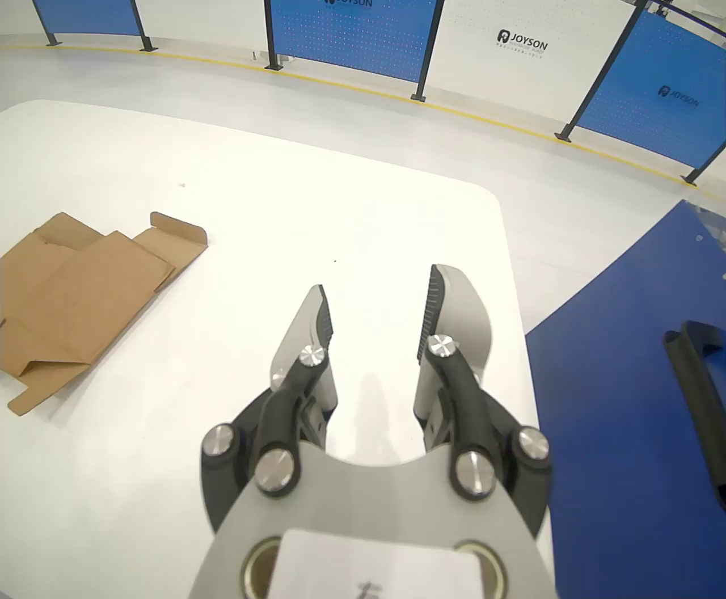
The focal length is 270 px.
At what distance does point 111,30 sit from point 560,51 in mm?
4645

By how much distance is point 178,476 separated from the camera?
7.23 inches

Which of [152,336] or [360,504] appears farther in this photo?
[152,336]

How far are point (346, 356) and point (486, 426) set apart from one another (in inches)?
8.13

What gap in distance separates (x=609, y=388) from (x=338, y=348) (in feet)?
0.885

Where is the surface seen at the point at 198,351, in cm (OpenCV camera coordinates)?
(-16.2, 6.2, 24.1)

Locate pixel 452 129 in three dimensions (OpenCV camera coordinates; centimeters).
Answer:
(70.2, -139.0, 241.8)

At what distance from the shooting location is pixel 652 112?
2274 mm

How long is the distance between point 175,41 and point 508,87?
351.0 cm

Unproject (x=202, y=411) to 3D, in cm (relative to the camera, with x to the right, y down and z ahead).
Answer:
(-14.1, 10.4, 21.2)

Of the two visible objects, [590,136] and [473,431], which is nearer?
[473,431]

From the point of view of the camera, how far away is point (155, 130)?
44.8 cm

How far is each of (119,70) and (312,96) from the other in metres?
1.949

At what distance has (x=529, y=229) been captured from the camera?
1679mm

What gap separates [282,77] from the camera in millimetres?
2628

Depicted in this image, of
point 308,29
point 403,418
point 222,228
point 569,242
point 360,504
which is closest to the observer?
point 360,504

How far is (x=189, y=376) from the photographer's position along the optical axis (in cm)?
22.7

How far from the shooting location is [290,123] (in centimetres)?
206.1

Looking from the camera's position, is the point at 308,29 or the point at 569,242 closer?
the point at 569,242

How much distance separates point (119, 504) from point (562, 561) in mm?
341

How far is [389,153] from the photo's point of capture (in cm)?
199.9

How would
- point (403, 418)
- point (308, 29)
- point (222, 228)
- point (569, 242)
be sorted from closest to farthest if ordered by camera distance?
point (403, 418)
point (222, 228)
point (569, 242)
point (308, 29)

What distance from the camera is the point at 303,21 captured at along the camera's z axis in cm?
239.7
